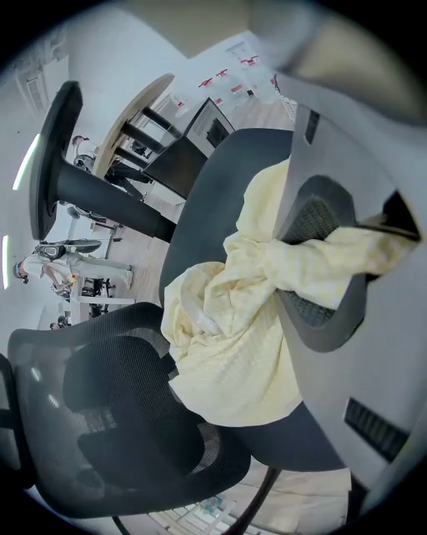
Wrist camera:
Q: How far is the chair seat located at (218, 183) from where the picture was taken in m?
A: 0.207
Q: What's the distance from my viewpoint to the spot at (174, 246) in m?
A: 0.281
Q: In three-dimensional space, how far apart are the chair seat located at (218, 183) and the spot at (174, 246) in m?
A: 0.162
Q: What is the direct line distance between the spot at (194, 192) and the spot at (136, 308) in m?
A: 0.352
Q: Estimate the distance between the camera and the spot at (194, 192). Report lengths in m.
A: 0.241
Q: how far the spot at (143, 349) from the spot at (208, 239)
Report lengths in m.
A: 0.318
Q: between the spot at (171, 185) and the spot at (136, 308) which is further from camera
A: spot at (171, 185)
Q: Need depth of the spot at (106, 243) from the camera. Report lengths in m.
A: 4.310
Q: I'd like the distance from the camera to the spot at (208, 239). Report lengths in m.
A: 0.223
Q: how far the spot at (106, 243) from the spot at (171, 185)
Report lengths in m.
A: 5.414
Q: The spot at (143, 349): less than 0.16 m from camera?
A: No
